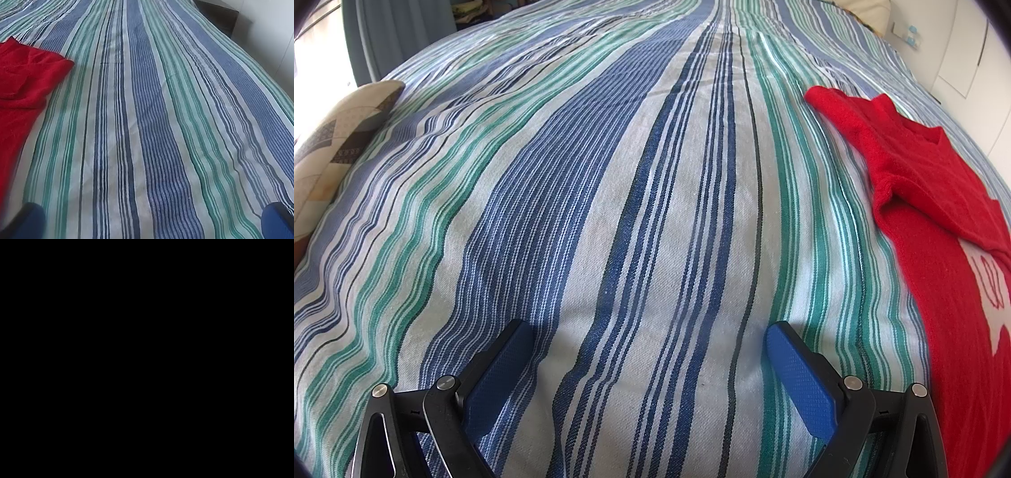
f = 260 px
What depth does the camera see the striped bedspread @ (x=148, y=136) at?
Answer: 0.352 m
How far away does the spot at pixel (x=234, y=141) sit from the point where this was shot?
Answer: 0.372 m
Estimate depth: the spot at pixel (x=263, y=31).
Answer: 1.631 m
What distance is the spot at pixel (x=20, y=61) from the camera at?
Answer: 0.438 m
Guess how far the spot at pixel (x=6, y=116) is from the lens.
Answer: 0.319 m
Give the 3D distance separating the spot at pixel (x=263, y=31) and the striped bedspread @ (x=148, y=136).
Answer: 1.664 m
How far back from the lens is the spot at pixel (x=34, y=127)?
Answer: 0.318 m
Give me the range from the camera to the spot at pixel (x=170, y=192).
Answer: 0.281 m
